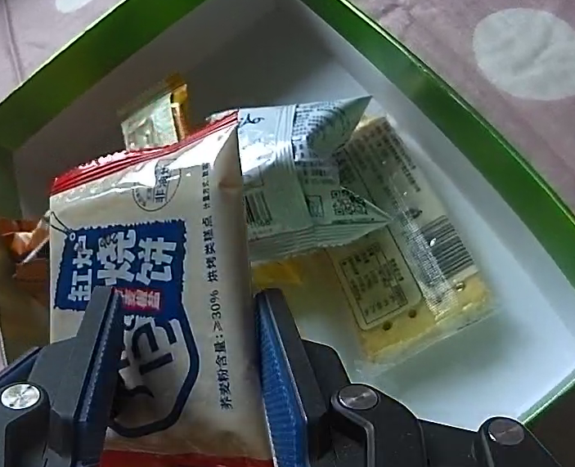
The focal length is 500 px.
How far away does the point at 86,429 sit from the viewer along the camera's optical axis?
0.076 m

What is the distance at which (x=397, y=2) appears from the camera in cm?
27.6

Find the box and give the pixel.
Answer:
(501,136)

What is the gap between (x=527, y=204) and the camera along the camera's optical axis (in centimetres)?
15.6

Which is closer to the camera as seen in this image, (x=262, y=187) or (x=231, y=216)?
(x=231, y=216)

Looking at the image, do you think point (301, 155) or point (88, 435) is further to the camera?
point (301, 155)

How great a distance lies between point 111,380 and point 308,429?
1.61 inches

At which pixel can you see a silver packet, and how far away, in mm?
[304,186], 177 mm

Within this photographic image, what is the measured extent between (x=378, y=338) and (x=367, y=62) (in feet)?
0.393

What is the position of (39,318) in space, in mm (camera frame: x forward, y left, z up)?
(214, 114, -43)

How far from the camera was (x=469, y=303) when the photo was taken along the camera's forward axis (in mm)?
184

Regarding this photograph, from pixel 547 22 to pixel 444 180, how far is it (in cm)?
12.1

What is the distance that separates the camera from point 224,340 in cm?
11.1

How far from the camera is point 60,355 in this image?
90 millimetres

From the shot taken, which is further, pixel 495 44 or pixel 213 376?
pixel 495 44

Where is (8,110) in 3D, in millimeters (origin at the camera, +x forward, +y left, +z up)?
(257, 162, 71)

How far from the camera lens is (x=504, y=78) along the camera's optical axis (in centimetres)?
23.6

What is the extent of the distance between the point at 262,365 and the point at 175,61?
236 millimetres

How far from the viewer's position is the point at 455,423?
0.186 meters
